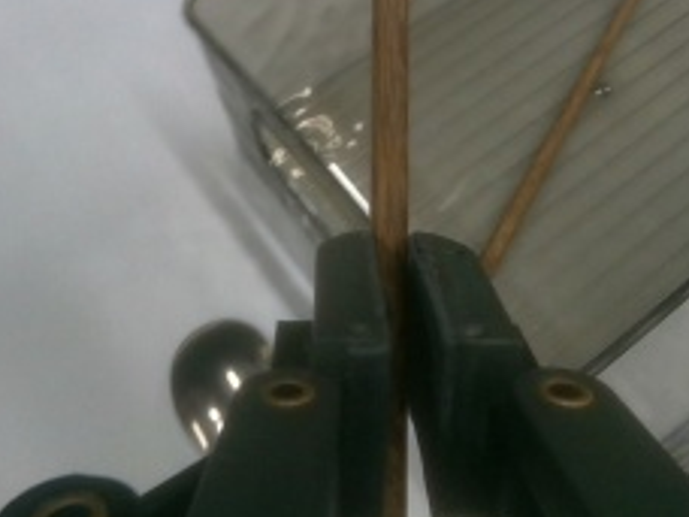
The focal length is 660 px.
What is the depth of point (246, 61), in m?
0.236
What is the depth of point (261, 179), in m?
0.257
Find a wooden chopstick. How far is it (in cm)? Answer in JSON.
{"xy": [584, 89], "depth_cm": 25.4}
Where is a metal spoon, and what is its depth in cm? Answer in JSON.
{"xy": [222, 352], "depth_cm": 23.0}
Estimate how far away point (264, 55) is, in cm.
23.9
